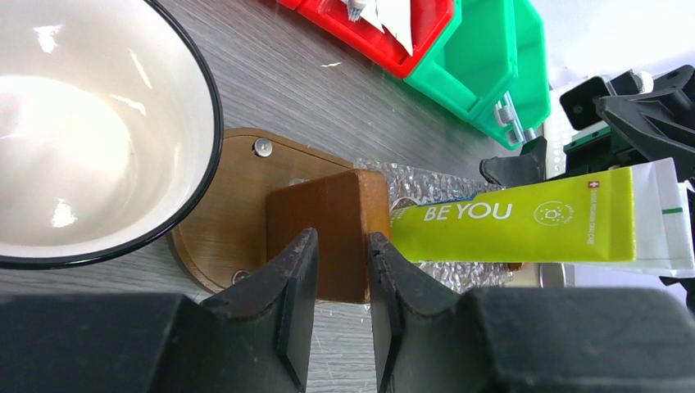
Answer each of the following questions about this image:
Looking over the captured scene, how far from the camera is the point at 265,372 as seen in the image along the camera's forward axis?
0.202 feet

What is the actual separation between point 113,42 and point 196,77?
3.1cm

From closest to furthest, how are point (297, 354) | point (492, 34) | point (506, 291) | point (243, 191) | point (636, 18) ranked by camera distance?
1. point (506, 291)
2. point (297, 354)
3. point (243, 191)
4. point (492, 34)
5. point (636, 18)

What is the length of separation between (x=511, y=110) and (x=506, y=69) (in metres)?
0.05

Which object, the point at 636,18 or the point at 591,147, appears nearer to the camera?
the point at 591,147

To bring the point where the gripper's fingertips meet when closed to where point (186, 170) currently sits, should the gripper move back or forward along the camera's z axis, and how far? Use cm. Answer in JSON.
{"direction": "back", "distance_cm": 3.4}

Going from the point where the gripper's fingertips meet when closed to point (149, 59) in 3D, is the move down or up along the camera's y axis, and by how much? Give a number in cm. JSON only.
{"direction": "up", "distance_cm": 6.6}

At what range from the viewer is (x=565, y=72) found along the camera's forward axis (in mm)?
728

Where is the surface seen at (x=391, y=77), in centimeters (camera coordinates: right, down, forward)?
(4.5, -12.4, 35.9)

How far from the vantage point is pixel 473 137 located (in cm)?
46.8

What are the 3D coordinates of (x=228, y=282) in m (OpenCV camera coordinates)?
(-0.063, 0.045, 0.188)

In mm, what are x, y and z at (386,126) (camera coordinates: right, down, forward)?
(38, -70, 344)

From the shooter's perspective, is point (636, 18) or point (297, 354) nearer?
point (297, 354)

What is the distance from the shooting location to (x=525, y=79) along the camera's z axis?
480 millimetres

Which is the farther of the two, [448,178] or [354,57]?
[354,57]

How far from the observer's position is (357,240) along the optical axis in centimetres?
15.3

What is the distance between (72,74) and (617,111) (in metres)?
0.29

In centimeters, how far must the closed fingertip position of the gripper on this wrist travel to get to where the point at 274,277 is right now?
5.9

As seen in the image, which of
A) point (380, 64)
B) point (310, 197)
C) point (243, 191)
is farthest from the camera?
point (380, 64)

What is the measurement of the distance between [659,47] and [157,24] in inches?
33.62

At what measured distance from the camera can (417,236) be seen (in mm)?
171

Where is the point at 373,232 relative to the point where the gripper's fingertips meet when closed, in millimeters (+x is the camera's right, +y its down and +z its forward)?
(14, -3, 6)

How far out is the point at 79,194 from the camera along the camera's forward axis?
17.0 cm

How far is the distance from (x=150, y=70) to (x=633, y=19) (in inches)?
30.56

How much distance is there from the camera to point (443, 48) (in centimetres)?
43.6

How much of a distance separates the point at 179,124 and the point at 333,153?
17.5 centimetres

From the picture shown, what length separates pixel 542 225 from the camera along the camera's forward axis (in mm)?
136
